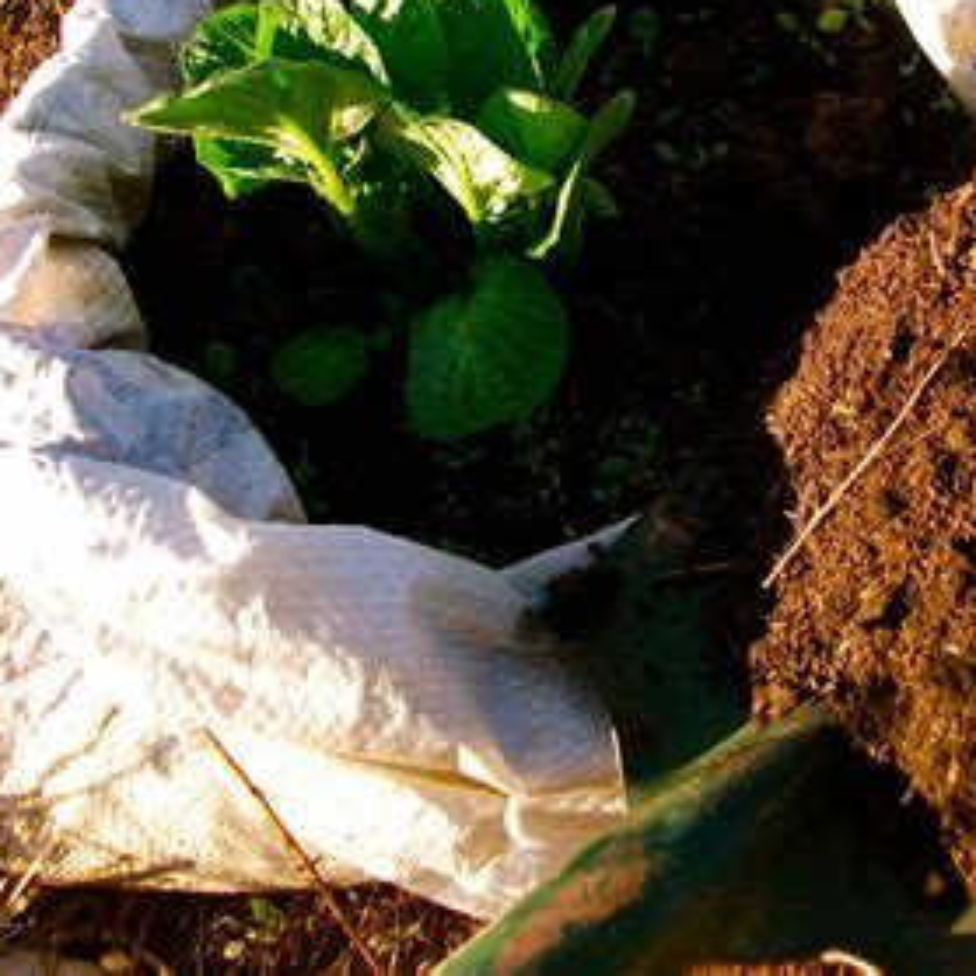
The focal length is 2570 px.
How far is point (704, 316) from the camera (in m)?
1.171
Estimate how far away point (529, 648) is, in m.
1.049
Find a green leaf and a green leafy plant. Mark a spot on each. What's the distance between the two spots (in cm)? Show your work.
Green leaf: at (274, 124), depth: about 103.1 cm
Green leafy plant: at (407, 152), depth: about 107.6 cm
Gap in the image plane: about 4.8 cm
Depth gap = 107.6 - 103.1 = 4.5 cm
Distance = sqrt(gap in the image plane^2 + depth gap^2) = sqrt(4.8^2 + 4.5^2) = 6.6 cm
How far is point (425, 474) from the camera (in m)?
1.136
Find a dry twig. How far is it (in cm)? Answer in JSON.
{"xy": [865, 460], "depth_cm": 99.9}
